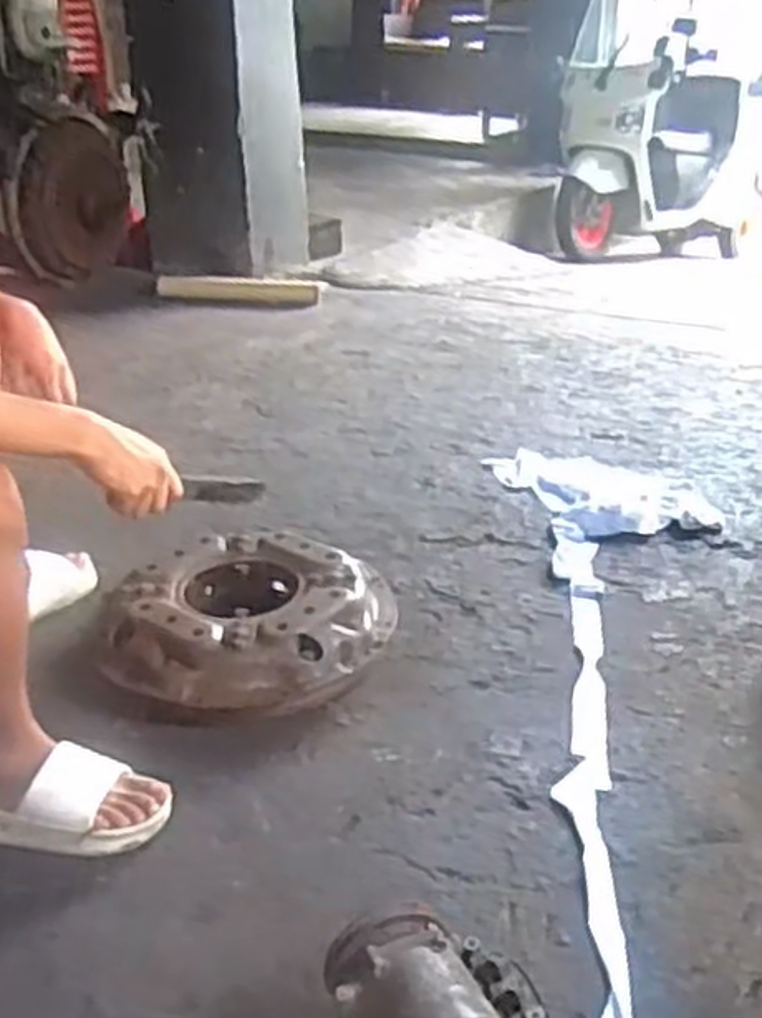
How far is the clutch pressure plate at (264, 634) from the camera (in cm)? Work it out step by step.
Edge pixels: (96, 623), (397, 623)
Actual span ≈ 45.8 cm
Span in pixels = 397 − 96 = 301 px
Focal length ≈ 1090 px
Distance from the camera = focal length × actual span / span in pixels = 1090 × 45.8 / 301 = 165.9 cm
